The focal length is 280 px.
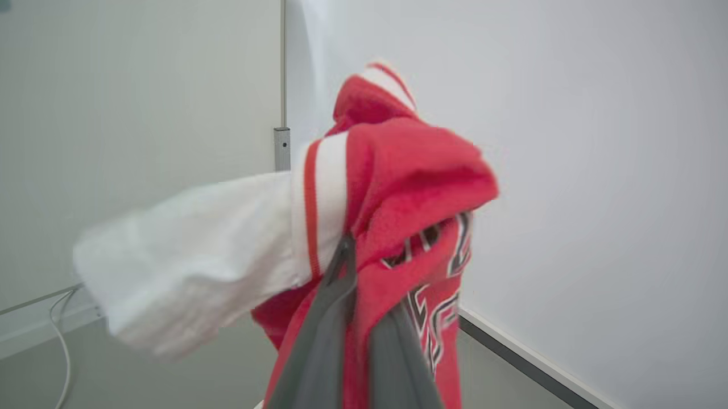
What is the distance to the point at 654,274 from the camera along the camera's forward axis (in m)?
0.352

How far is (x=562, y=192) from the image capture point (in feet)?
1.344

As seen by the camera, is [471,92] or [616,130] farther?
[471,92]

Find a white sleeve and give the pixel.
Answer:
(187, 250)

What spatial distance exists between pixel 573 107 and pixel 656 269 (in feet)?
0.809

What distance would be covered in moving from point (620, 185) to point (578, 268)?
0.446 ft

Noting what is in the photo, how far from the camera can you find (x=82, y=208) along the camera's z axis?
482mm

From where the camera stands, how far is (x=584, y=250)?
407mm

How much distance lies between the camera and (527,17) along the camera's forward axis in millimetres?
385

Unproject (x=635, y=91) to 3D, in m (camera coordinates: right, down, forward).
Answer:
(0.337, -0.167, 0.322)

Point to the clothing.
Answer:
(410, 170)

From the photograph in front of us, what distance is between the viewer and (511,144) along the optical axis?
0.445 metres

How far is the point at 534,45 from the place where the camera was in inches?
15.34

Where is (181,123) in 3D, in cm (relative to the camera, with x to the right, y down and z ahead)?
(-36.2, -20.5, 54.2)

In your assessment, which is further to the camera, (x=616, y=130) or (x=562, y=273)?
(x=562, y=273)

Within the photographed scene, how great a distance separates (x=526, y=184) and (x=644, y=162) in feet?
0.475

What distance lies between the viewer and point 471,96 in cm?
47.3

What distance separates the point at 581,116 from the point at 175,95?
2.256ft

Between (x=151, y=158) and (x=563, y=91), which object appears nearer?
(x=563, y=91)
